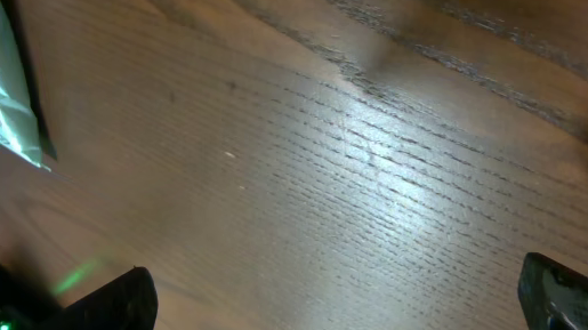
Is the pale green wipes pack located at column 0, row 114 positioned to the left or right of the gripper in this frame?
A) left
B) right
A)

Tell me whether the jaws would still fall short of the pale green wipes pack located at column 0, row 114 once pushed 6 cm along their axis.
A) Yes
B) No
A)

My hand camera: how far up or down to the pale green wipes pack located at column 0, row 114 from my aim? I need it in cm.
up: 0.4 cm

